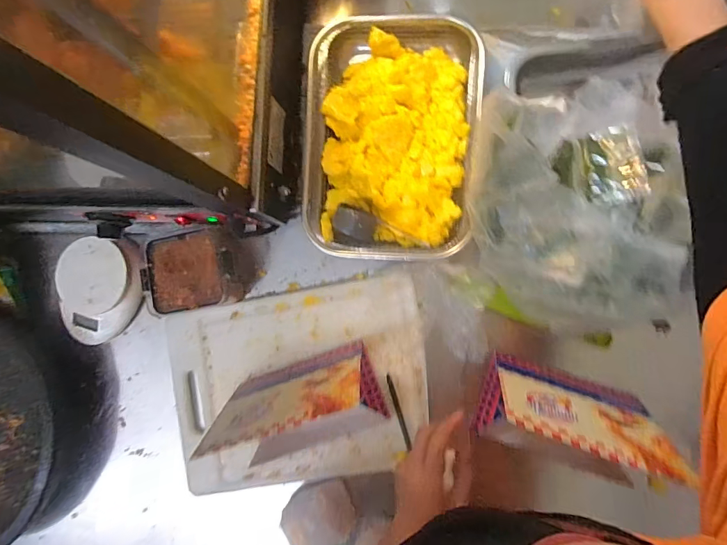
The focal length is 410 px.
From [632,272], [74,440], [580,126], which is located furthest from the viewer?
[74,440]

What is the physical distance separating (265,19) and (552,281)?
42.7cm

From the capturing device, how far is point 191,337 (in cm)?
57.3

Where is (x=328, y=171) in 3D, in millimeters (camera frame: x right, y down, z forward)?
(-45, -131, 537)

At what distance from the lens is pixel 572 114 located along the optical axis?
1.646 feet

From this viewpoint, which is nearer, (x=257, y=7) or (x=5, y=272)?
(x=257, y=7)

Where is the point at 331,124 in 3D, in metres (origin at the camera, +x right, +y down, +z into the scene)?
(-0.041, -0.191, 0.537)

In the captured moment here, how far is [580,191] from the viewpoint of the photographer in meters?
0.470

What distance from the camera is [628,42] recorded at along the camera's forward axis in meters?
0.514

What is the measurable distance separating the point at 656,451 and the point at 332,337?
0.365 metres

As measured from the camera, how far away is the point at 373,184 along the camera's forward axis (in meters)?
0.531

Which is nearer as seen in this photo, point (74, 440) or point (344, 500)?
point (344, 500)

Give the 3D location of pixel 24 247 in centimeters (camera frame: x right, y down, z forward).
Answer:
(-49.7, -3.6, 61.1)

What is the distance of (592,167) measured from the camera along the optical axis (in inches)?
18.55

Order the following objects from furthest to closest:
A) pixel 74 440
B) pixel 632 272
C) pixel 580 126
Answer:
pixel 74 440 → pixel 580 126 → pixel 632 272

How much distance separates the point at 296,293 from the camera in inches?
22.41

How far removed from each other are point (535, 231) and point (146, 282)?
0.473 meters

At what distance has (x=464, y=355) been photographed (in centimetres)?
51.8

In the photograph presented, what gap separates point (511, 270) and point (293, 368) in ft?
0.973

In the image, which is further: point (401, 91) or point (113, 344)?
point (113, 344)

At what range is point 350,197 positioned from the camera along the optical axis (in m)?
0.550

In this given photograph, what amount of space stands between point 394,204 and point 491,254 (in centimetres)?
14.1

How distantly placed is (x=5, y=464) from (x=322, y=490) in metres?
0.441
